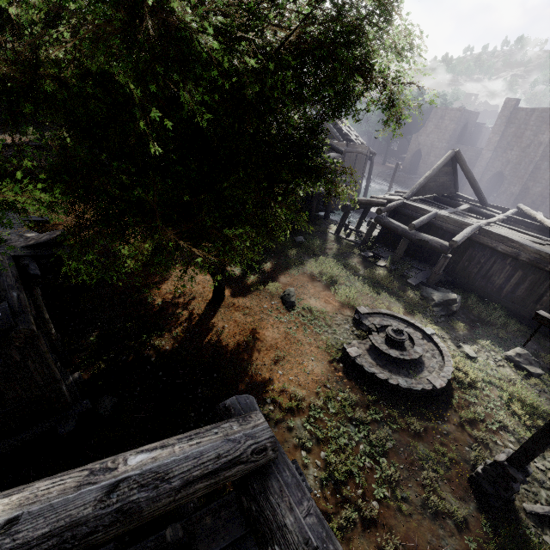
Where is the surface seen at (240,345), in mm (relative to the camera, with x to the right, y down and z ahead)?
(-1229, 2473, 9711)

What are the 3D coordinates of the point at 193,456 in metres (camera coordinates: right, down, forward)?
(-0.56, 1.25, 1.88)

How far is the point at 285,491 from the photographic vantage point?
2180mm

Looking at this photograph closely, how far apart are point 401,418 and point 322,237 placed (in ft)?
41.0

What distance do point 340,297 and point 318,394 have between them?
5210 millimetres

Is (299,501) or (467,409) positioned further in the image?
(467,409)

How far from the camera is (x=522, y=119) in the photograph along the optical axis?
33781 millimetres

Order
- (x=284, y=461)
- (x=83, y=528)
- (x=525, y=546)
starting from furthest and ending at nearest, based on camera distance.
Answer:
(x=525, y=546)
(x=284, y=461)
(x=83, y=528)

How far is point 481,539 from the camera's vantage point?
6.06 meters

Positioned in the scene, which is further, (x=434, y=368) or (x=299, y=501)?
(x=434, y=368)

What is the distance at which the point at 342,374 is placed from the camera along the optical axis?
9.38 m

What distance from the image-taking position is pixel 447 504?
654cm

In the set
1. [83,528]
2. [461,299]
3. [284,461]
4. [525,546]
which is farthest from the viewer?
[461,299]

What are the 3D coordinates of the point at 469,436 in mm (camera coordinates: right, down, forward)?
(5801, 4828, 8195)

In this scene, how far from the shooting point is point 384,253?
17547 millimetres

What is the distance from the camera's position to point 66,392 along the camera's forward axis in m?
6.25

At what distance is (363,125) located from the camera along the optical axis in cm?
5578

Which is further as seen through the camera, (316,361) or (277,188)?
(316,361)

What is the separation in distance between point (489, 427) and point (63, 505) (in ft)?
36.2

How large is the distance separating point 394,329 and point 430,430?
340cm

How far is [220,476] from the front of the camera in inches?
76.4

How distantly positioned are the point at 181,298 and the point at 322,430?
7.15 meters

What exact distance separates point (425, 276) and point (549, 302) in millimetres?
5314
